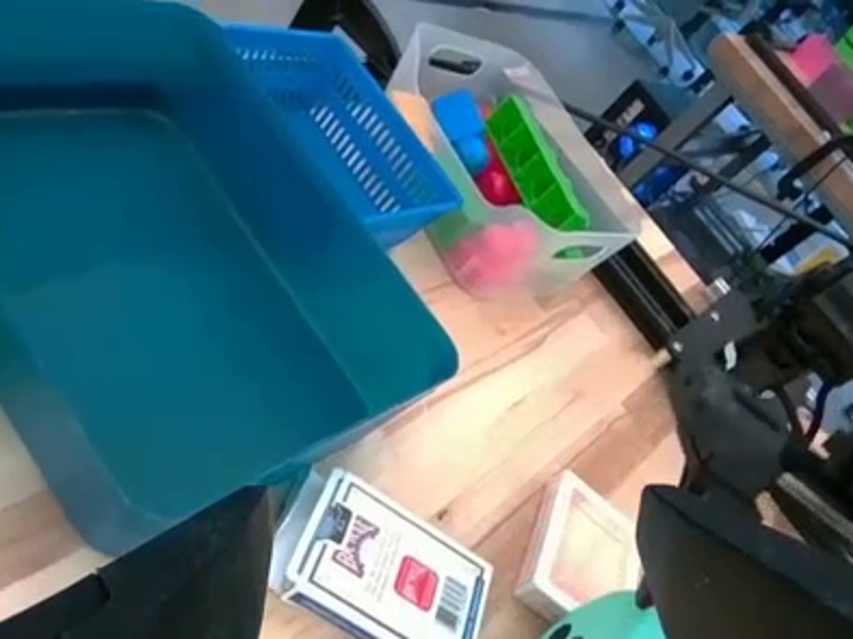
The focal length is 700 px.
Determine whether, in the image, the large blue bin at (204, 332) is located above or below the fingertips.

above

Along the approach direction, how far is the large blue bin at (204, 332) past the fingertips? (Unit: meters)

0.252 meters

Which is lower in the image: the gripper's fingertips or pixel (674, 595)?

pixel (674, 595)

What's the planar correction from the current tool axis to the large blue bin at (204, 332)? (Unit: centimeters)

11.3 centimeters to the left, 3.6 centimeters down

